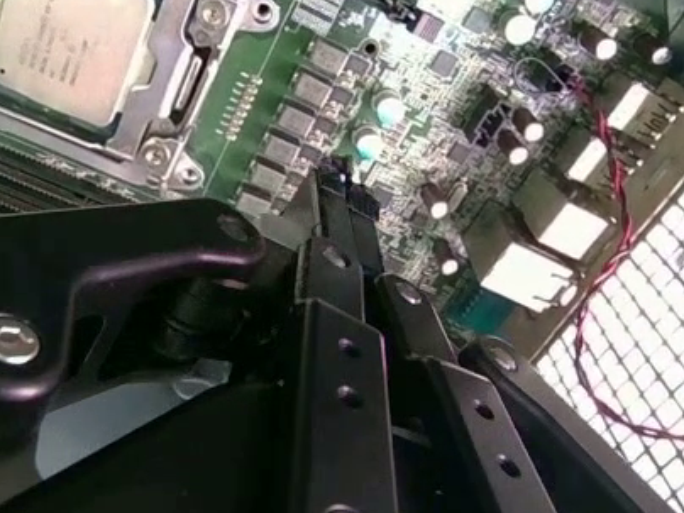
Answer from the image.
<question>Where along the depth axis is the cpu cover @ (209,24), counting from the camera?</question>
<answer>Maybe 18 cm.</answer>
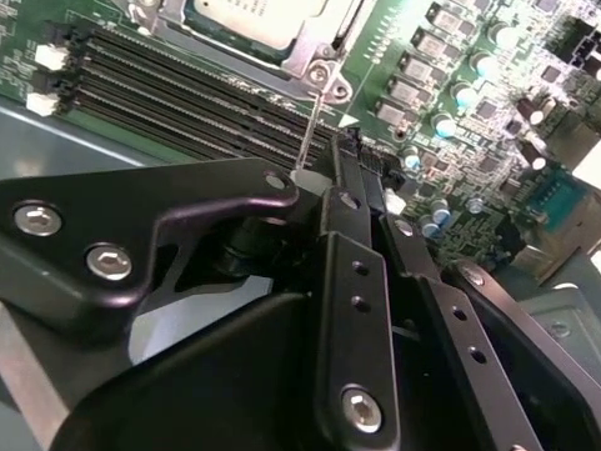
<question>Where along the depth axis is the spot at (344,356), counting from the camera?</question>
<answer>Maybe 7 cm.</answer>
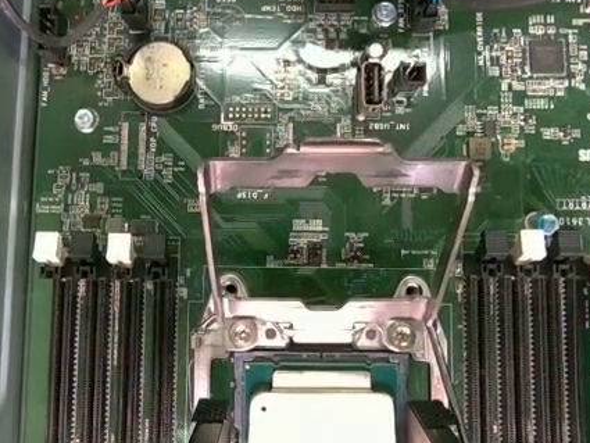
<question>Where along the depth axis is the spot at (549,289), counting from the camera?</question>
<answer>Maybe 17 cm.</answer>
